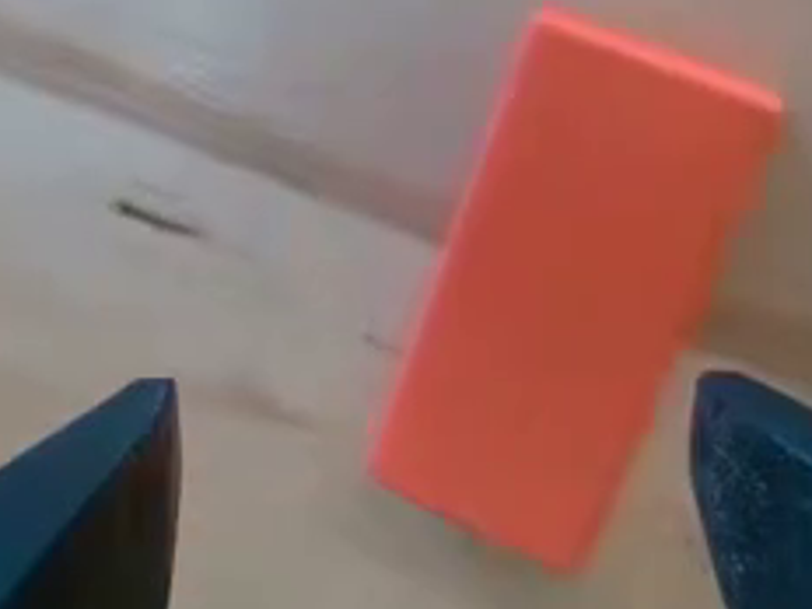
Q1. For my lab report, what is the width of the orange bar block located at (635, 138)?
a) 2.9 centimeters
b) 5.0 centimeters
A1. a) 2.9 centimeters

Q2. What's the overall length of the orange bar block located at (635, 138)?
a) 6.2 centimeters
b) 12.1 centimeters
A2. a) 6.2 centimeters

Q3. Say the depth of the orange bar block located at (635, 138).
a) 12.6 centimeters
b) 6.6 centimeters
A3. a) 12.6 centimeters

